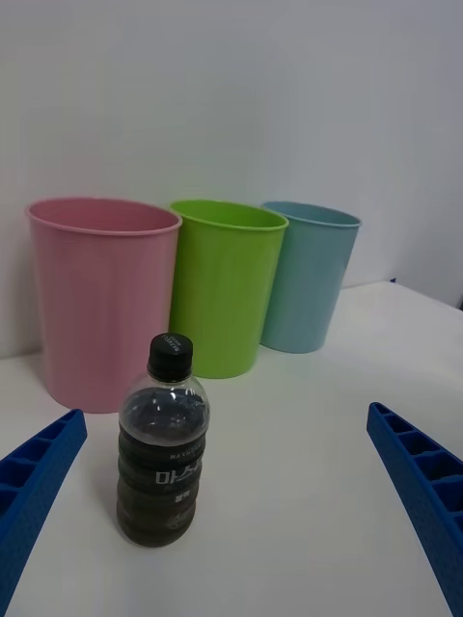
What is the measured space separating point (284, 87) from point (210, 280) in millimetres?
345

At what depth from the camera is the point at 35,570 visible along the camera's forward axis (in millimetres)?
285

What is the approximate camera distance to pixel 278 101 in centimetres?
59.1

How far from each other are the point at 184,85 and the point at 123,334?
0.348m

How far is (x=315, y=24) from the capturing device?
0.569 m

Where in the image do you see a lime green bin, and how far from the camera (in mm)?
(223,285), 482 mm

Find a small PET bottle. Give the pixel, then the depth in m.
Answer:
(163, 447), 0.263 m

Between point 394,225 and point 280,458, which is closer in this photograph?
point 280,458

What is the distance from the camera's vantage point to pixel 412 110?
0.776 meters

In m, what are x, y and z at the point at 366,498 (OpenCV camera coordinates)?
(0.137, 0.190, 0.379)

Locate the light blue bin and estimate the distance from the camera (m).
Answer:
(307, 277), 0.578 m

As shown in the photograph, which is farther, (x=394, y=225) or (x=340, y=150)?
(x=394, y=225)

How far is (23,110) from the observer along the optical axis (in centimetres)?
42.1

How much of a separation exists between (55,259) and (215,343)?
0.763 feet

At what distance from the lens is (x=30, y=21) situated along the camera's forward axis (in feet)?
1.306

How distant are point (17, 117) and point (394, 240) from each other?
850 millimetres

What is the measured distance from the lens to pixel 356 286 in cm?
96.3

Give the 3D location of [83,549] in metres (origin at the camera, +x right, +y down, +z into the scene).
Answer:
(-0.118, 0.193, 0.302)

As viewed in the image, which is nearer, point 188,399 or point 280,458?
point 188,399

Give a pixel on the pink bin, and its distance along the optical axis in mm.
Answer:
(100, 299), 385 mm

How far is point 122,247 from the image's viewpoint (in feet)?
1.191
